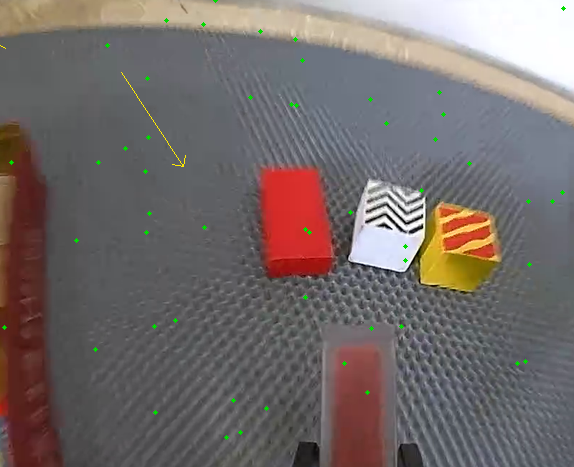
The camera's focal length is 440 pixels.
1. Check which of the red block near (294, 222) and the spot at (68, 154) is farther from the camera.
The spot at (68, 154).
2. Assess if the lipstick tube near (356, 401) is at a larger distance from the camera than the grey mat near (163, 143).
No.
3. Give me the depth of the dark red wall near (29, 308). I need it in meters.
~0.17 m.
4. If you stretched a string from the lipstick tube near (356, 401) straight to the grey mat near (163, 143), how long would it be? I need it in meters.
~0.20 m.
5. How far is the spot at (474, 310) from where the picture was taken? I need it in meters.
~0.20 m.
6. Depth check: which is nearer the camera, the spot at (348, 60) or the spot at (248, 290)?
The spot at (248, 290).
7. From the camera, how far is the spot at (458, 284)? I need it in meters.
~0.20 m.
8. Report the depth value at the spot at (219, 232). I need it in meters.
~0.22 m.
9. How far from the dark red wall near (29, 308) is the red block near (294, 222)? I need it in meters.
~0.13 m.
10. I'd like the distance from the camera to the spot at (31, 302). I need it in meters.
~0.17 m.
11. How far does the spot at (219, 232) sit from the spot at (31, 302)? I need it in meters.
~0.10 m.
